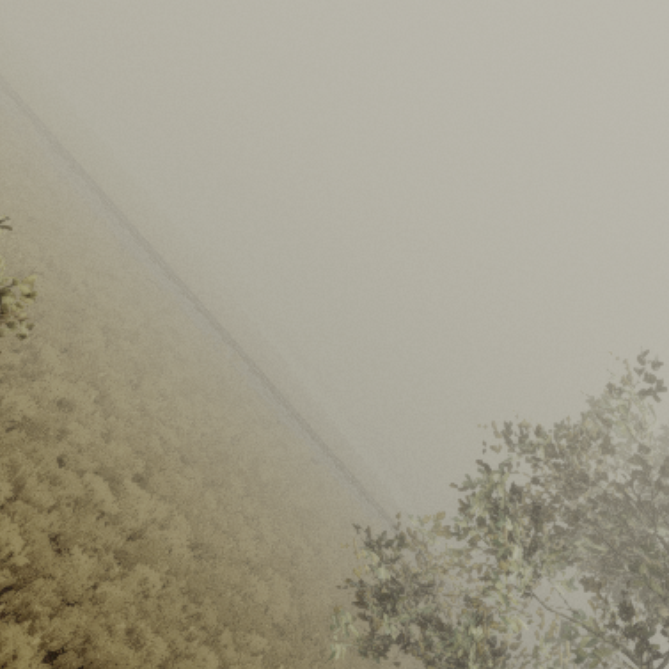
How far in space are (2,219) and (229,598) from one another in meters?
8.17

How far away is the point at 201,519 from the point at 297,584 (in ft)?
11.7

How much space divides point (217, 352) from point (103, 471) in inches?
702

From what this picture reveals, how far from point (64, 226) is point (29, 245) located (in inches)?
225

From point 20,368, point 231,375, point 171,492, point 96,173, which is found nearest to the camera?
point 20,368

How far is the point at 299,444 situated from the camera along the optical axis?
29.1 metres

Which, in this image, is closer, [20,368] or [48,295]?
[20,368]

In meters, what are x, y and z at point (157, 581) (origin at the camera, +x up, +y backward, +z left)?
(-4.02, -9.38, 2.84)

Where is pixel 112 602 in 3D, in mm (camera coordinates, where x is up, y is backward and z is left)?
(-3814, -8239, 3109)

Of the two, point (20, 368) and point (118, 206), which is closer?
point (20, 368)

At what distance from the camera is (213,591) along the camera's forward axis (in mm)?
10530

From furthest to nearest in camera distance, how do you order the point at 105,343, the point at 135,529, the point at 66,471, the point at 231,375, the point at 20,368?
1. the point at 231,375
2. the point at 105,343
3. the point at 20,368
4. the point at 135,529
5. the point at 66,471

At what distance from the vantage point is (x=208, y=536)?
1238 cm

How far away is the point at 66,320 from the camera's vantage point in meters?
14.3

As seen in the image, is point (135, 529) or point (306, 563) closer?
point (135, 529)

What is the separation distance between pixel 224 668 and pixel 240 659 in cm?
43

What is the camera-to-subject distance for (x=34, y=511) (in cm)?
841

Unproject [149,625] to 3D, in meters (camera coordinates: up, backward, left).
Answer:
(-4.42, -8.74, 2.76)
